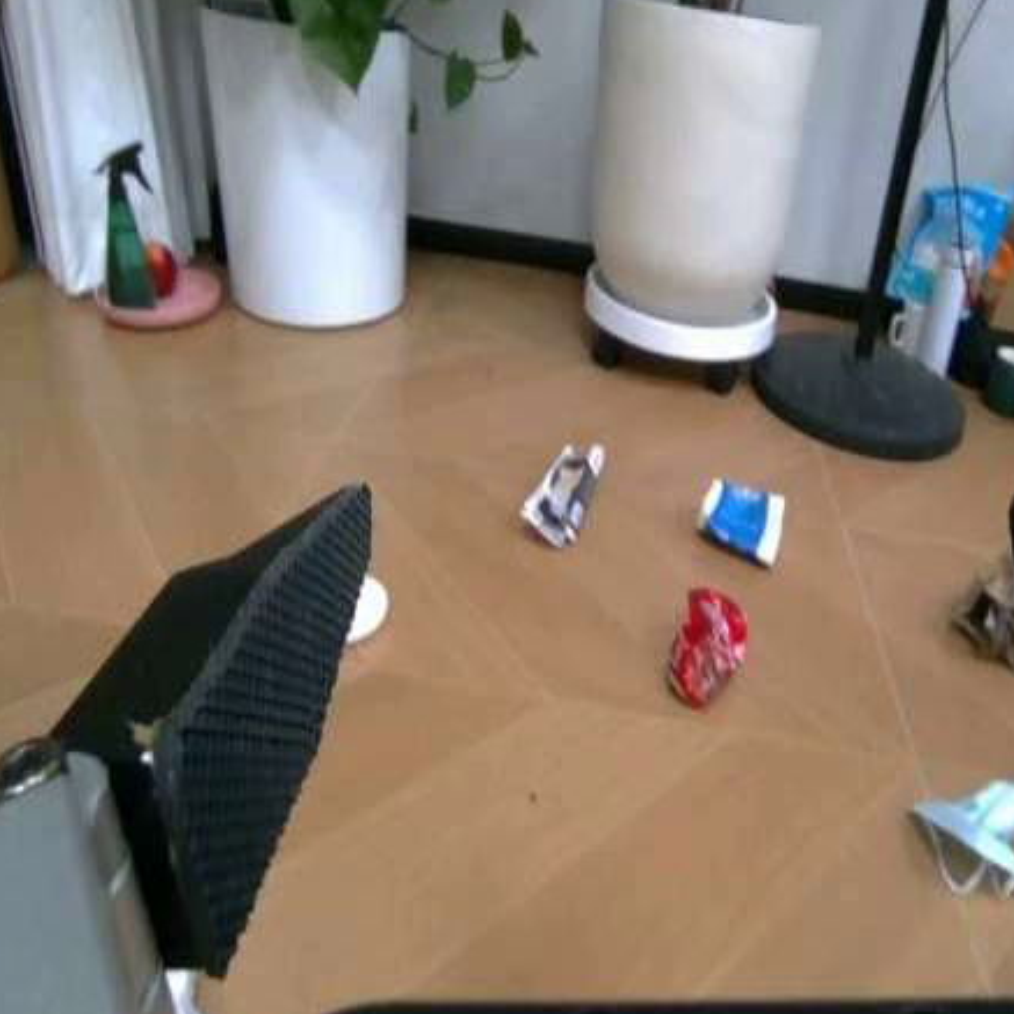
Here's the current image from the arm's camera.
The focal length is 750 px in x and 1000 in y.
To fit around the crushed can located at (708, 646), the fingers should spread 8.2 cm.
